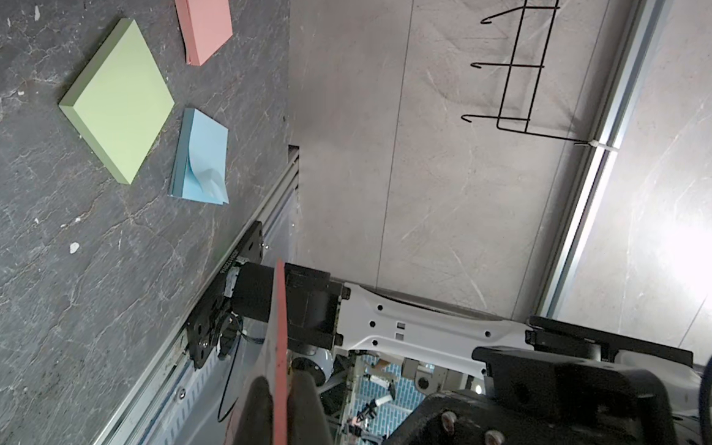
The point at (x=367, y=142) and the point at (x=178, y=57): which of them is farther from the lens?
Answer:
The point at (x=367, y=142).
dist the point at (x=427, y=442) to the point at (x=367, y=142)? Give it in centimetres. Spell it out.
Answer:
Sixty-three centimetres.
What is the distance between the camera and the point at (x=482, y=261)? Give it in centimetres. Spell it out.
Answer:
Eighty-two centimetres.
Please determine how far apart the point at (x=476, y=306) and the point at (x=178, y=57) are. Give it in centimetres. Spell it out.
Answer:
Seventy-three centimetres.
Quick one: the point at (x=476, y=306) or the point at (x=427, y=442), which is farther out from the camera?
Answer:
The point at (x=476, y=306).
